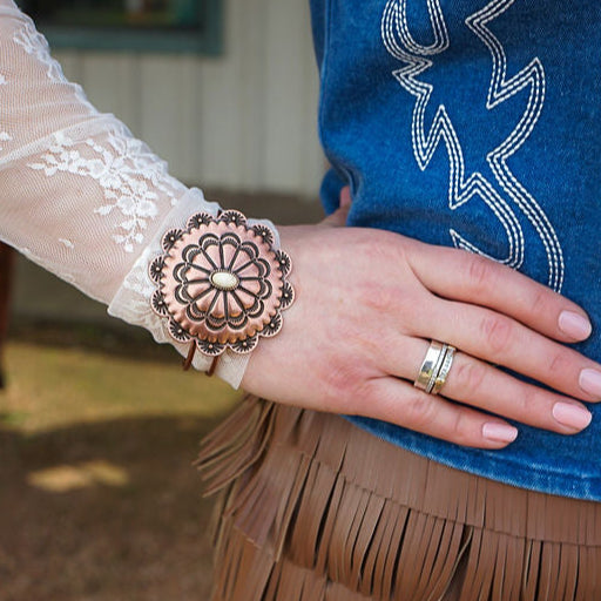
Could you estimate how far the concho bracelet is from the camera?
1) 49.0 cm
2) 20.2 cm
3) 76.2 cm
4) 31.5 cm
1
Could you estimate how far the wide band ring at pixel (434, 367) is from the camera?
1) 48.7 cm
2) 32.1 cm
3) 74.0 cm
1
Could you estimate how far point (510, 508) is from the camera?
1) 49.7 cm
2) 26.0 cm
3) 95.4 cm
1
